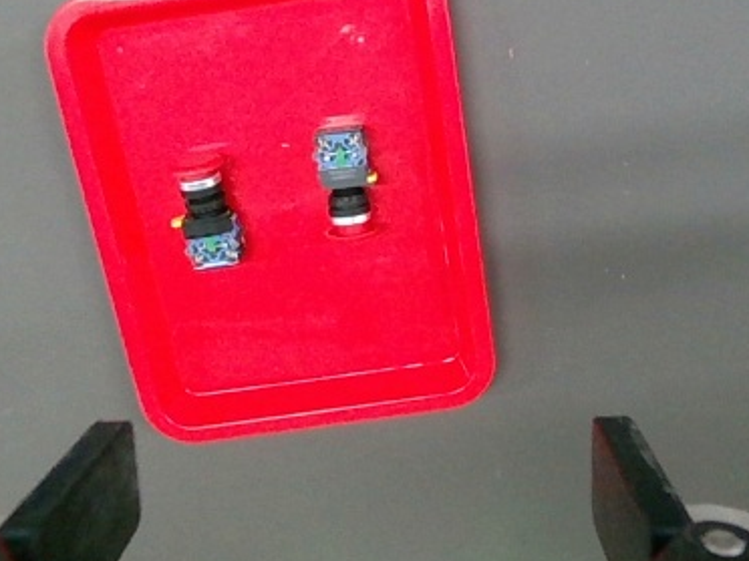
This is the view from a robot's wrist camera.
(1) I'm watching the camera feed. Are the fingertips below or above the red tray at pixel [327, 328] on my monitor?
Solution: Below.
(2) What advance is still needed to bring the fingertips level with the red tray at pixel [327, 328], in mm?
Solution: About 419 mm.
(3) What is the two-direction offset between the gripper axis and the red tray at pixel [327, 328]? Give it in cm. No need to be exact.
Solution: 6 cm to the left, 9 cm down.
